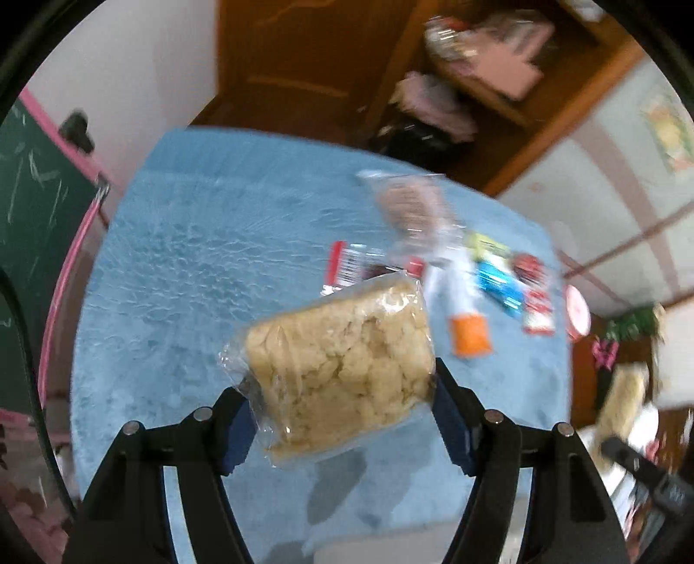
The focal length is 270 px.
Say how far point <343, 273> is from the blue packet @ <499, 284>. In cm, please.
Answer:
19.0
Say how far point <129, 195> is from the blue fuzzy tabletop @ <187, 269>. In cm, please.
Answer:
13.3
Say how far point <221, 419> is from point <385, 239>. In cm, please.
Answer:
23.5
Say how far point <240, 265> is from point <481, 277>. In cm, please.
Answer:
25.8
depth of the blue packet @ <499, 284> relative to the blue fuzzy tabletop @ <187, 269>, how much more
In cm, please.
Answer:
7.2
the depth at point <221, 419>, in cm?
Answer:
7.1
